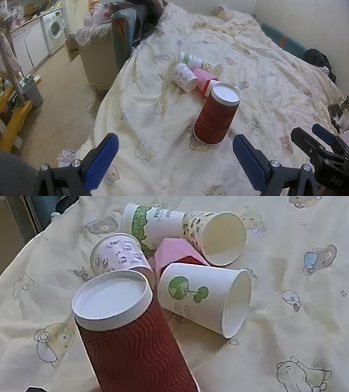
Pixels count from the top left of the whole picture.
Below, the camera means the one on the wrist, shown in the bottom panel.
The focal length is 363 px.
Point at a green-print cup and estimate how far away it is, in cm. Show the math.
Pixel: (210, 297)
Opposite edges: (199, 325), (206, 266)
Apparent span = sqrt((206 - 199)^2 + (325 - 266)^2) = 59 px
Actual span ≈ 5.9 cm
Distance = focal length * actual span / apparent span = 363 * 5.9 / 59 = 36.3 cm
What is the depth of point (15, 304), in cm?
42.1
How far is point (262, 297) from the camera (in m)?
0.410
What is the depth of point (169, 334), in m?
0.274
